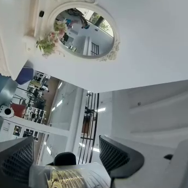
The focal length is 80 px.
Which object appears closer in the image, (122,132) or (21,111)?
(21,111)

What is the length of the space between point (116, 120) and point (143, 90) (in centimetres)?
216.1

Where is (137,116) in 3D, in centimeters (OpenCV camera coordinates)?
(231.3, 114.2, 428.3)

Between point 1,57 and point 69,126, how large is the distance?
299.2 centimetres

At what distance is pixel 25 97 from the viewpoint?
2787 mm

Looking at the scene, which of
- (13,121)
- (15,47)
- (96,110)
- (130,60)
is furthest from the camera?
(96,110)

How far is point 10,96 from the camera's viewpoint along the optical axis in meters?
1.715

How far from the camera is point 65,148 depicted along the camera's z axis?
8.290 ft

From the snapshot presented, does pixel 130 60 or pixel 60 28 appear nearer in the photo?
pixel 60 28

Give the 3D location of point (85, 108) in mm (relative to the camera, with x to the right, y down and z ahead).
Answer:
(-355, 671, 3746)

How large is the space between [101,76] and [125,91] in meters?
4.248

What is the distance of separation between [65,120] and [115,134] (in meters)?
2.871

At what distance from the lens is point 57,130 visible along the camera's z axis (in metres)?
2.469

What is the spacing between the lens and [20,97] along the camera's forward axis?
2.640m

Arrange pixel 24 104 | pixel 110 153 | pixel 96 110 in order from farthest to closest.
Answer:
pixel 96 110 > pixel 24 104 > pixel 110 153

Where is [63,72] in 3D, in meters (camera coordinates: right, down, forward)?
(-0.422, -0.321, 1.106)

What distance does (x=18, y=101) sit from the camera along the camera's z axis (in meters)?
2.517

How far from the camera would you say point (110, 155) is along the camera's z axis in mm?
73

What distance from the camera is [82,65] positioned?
3.102 ft

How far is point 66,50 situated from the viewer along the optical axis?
755 mm

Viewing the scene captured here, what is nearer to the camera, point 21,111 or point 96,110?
point 21,111

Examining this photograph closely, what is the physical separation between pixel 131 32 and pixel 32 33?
0.815m

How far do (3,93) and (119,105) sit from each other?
205.64 inches
